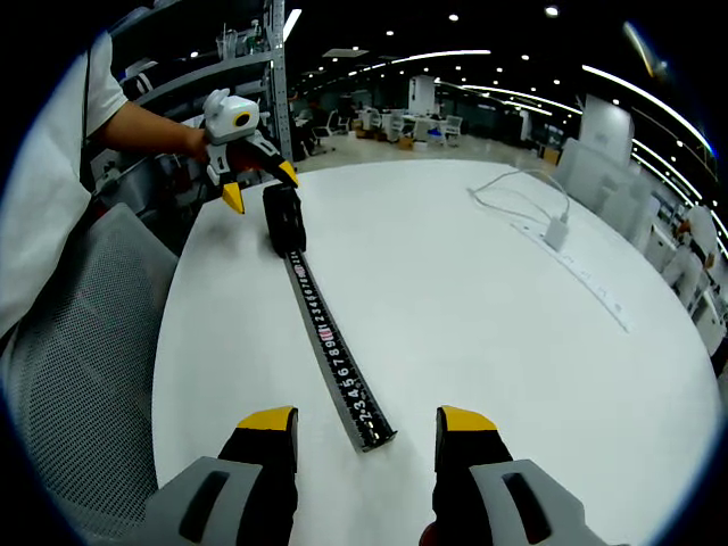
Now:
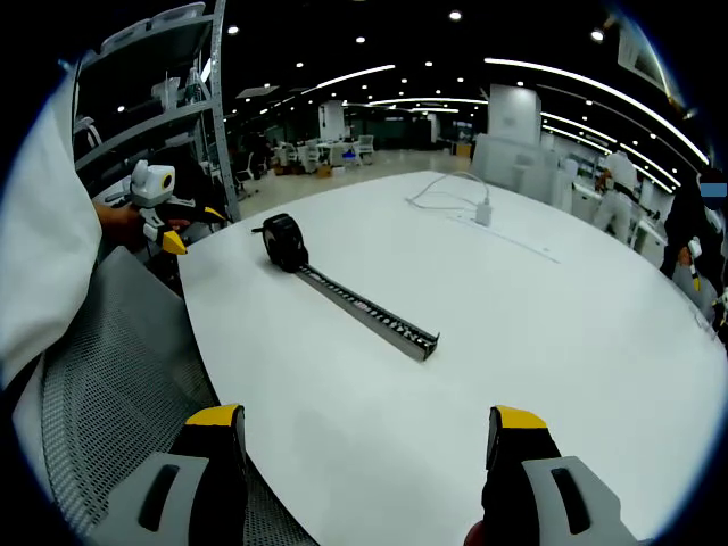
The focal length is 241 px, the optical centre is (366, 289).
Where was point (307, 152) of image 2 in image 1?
[391, 121]
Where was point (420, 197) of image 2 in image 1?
[485, 191]
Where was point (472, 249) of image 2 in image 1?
[527, 280]
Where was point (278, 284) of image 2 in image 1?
[261, 268]
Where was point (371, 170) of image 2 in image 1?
[455, 152]
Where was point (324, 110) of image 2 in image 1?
[415, 83]
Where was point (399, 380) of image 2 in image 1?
[321, 455]
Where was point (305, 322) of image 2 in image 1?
[260, 329]
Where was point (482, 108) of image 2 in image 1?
[576, 118]
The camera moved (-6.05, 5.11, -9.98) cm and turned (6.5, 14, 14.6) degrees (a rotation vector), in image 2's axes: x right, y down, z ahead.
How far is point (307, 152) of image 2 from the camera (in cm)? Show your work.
In image 1: (391, 121)
Lens distortion: too large to triangulate
Depth by eye ~ 361.4 cm
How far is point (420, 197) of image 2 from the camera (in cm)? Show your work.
In image 1: (485, 191)
Lens distortion: too large to triangulate
Depth by eye ~ 66.7 cm
